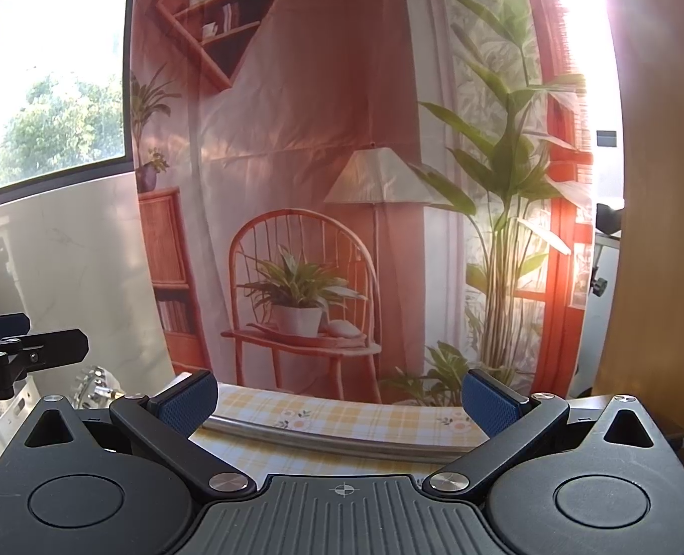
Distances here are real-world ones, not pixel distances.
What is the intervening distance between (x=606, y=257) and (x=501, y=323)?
0.41 metres

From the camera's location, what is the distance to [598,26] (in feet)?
1.72

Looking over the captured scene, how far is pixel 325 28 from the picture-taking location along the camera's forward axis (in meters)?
0.71

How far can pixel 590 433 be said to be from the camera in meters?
0.06

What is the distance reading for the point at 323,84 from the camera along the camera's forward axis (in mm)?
759

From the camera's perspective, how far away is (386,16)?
670mm

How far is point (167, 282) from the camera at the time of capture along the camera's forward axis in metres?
1.06

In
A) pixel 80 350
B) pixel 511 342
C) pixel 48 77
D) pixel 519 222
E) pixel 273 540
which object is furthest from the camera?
pixel 48 77

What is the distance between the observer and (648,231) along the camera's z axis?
473 millimetres

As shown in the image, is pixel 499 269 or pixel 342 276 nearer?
pixel 499 269

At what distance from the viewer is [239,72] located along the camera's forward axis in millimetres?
806

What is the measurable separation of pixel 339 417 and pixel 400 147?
0.55 meters

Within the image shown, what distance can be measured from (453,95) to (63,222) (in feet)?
4.34

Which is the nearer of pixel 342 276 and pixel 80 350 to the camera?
pixel 80 350

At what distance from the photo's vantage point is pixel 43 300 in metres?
1.09

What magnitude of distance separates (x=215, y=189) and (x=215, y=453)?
0.66 meters

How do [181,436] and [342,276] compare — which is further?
[342,276]

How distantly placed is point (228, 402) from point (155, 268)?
0.60m

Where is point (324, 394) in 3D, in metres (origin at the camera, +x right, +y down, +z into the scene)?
(-0.048, 0.321, 1.000)

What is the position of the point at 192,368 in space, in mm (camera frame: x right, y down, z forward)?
(-488, 294, 1131)

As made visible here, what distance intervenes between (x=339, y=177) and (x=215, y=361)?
2.200 feet

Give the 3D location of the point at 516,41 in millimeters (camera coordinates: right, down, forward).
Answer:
(362, -492, 605)

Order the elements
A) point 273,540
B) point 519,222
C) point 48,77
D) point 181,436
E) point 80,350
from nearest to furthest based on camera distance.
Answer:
point 273,540
point 181,436
point 80,350
point 519,222
point 48,77
